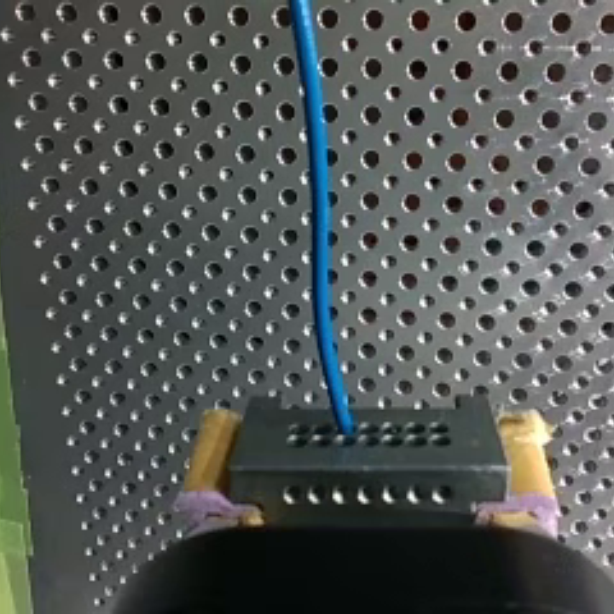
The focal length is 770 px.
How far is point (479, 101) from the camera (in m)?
0.346
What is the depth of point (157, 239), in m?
0.390
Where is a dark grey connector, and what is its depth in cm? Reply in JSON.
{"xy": [359, 464], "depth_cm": 11.2}
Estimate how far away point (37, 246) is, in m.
0.401
